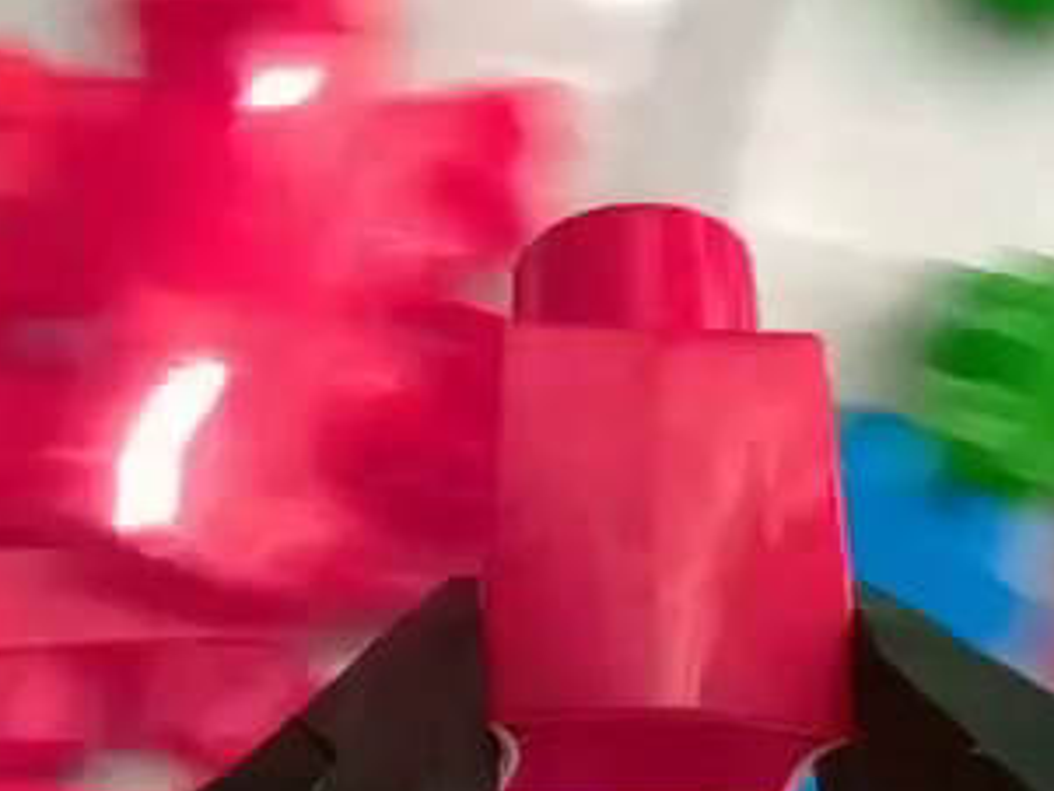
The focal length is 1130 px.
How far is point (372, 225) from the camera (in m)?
0.217
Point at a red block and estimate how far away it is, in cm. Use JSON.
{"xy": [667, 582], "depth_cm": 9.2}
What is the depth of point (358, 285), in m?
0.212
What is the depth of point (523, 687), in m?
0.090
